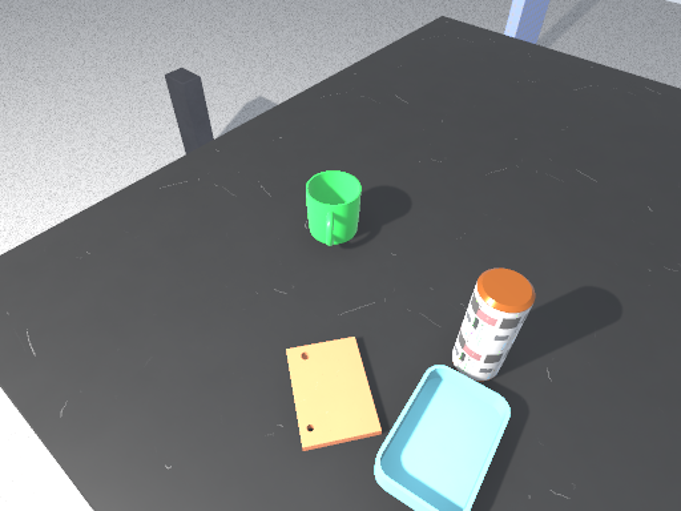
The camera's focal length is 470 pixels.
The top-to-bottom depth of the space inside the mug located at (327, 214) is 67 mm.
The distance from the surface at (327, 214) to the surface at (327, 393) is 224 mm.
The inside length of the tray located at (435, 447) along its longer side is 129 mm.
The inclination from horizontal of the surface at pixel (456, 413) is 0 deg.
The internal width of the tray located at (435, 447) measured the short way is 83 mm.
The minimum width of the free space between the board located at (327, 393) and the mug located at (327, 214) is 133 mm.
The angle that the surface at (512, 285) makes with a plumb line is 90 deg.
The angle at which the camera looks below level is 47 deg.
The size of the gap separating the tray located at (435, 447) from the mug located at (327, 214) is 206 mm.
